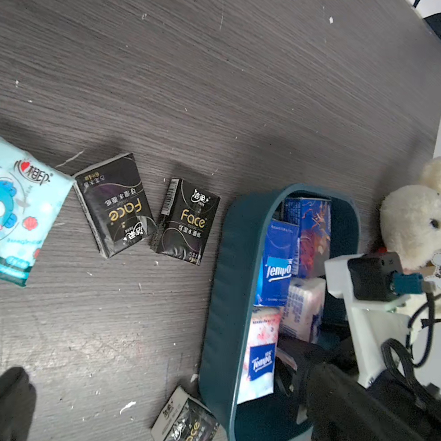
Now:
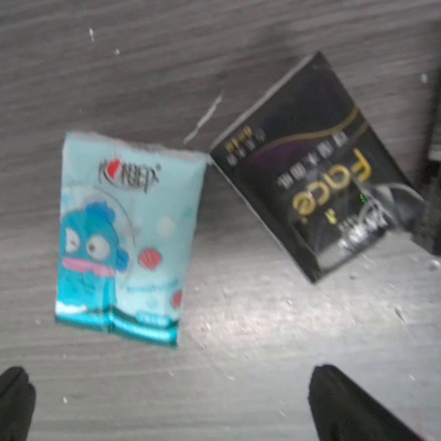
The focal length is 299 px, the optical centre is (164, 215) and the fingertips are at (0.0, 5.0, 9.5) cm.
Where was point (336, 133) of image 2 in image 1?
[132, 188]
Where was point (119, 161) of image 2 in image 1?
[29, 163]
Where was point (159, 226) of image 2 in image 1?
[42, 206]
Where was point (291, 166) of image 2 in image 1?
[112, 197]
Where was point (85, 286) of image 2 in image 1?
out of view
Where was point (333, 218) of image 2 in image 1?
[123, 225]
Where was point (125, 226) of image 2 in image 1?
[21, 200]
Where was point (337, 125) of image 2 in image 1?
[133, 185]
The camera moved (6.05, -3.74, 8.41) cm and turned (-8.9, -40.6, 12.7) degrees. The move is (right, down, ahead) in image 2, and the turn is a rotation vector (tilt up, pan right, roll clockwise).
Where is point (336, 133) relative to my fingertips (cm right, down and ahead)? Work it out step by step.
Same point in image 1: (132, 188)
Lens distortion: small
Corrected for the turn = (132, 188) rotated by (8.9, 40.6, -12.7) degrees = (357, 110)
Disparity in y = 110 − 133 = -23 px
Pixels from centre = 110 − 215 = -105 px
Depth = (focal length × move down − pixels from centre × move ahead) / disparity = (299 × (-3.74) − (-105) × 8.41) / (-23) = (-1118.26 − (-883.05)) / (-23) = -235.21 / (-23) = 10.2 cm
Right of the camera = (x − centre x) × depth / focal length = (336 − 164) × 10.2 / 299 = 5.9 cm
Down from the camera = (y − centre y) × depth / focal length = (133 − 215) × 10.2 / 299 = -2.8 cm
From the fingertips = (right, down, depth) − fingertips = (5.9, -2.8, 10.2) − (0.0, 5.0, 9.5) = (5.9, -7.8, 0.7) cm
Would the fingertips close on that exact spot? no
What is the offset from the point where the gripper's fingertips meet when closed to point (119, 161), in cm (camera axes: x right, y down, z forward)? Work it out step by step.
Same point in image 1: (29, 163)
Lens distortion: small
Corrected for the turn = (29, 163) rotated by (8.9, 40.6, -12.7) degrees = (236, 124)
Disparity in x = 236 − 119 = 117 px
Pixels from centre = 236 − 164 = 72 px
Depth = (focal length × move right − pixels from centre × move ahead) / disparity = (299 × 6.05 − 72 × 8.41) / 117 = (1808.95 − 605.52) / 117 = 1203.43 / 117 = 10.3 cm
Right of the camera = (x − centre x) × depth / focal length = (119 − 164) × 10.3 / 299 = -1.6 cm
Down from the camera = (y − centre y) × depth / focal length = (161 − 215) × 10.3 / 299 = -1.9 cm
From the fingertips = (right, down, depth) − fingertips = (-1.6, -1.9, 10.3) − (0.0, 5.0, 9.5) = (-1.6, -6.9, 0.8) cm
Would the fingertips close on that exact spot? no
